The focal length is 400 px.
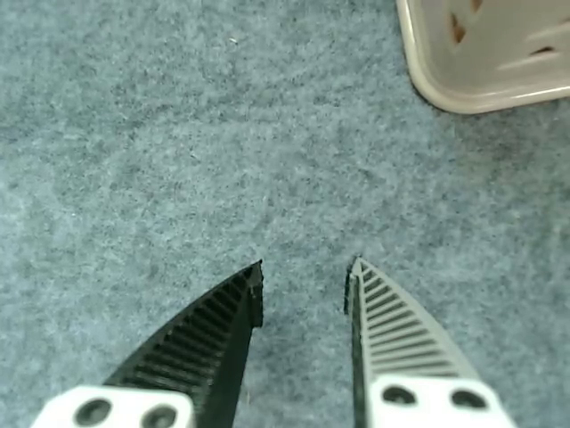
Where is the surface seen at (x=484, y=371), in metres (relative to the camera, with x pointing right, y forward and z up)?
(0.058, 0.116, -0.045)

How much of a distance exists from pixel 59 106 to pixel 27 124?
0.014 m

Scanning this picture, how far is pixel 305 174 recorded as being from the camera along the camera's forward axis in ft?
0.420

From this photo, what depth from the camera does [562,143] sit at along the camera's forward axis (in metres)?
0.118

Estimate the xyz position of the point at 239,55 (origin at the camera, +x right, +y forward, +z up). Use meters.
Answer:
(-0.015, 0.133, 0.052)

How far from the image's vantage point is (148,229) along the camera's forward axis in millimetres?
134

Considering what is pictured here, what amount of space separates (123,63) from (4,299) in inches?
3.60

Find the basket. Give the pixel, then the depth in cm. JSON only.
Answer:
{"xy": [464, 85], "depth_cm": 11.5}

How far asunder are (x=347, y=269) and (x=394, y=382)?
0.161 feet

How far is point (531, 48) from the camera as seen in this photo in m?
0.095

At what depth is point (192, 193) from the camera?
0.435 feet

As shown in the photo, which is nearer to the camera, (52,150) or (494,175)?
(494,175)

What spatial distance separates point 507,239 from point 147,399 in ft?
0.343

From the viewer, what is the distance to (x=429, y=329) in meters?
0.094

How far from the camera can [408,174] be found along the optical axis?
0.406ft

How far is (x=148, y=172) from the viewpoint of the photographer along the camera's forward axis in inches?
5.32
